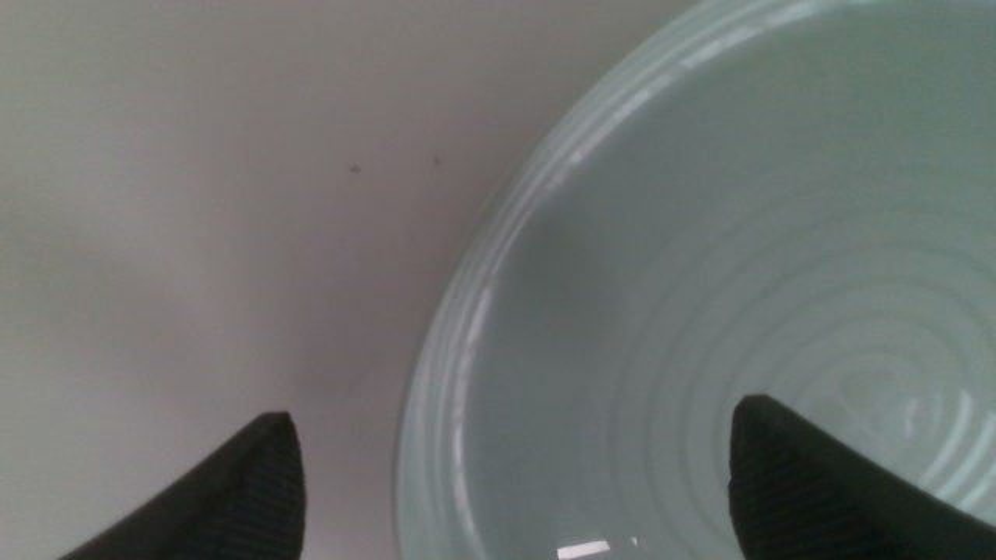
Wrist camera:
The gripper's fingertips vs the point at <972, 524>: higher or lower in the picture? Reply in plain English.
In the picture, the gripper's fingertips appear higher than the point at <972, 524>.
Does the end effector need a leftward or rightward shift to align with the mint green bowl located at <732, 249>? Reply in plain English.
It's right for the mint green bowl located at <732, 249>.
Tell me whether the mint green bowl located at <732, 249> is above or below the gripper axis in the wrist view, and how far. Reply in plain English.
Target offset 2.6 cm up.
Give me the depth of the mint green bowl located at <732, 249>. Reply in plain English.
Around 13.5 cm.
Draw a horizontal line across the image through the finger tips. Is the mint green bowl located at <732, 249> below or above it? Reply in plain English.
The mint green bowl located at <732, 249> appears above the finger tips in the image.
